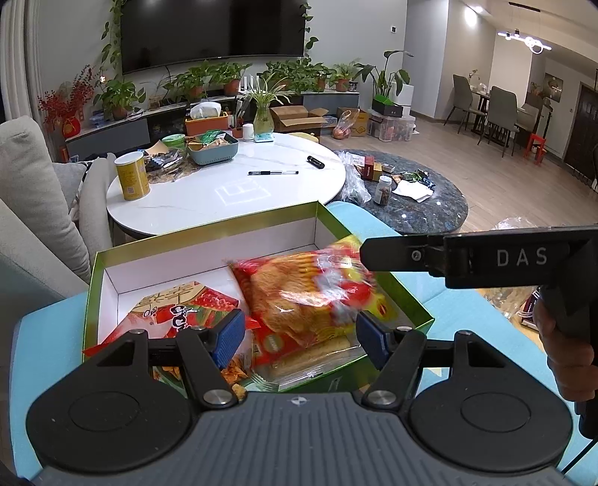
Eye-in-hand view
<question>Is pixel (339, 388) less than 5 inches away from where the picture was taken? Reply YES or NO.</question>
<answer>NO</answer>
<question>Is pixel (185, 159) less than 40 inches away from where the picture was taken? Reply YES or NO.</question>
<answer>YES</answer>
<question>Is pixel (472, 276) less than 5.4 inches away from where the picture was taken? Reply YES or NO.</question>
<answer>YES</answer>
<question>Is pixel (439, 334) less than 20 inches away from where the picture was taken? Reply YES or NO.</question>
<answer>YES</answer>
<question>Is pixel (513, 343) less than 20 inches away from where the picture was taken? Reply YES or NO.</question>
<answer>YES</answer>
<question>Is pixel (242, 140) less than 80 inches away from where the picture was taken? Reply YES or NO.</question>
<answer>YES</answer>
